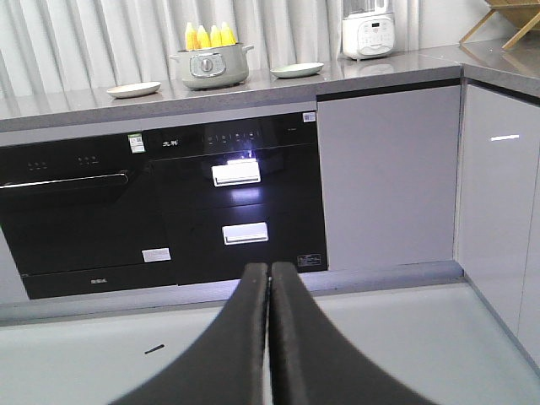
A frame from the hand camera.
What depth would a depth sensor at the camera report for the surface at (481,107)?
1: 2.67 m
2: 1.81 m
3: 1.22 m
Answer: 3
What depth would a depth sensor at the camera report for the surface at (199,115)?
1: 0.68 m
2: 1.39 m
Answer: 2
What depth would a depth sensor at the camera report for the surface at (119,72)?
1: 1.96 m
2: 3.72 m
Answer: 1
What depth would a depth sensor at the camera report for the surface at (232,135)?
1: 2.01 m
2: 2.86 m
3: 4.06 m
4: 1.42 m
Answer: 4
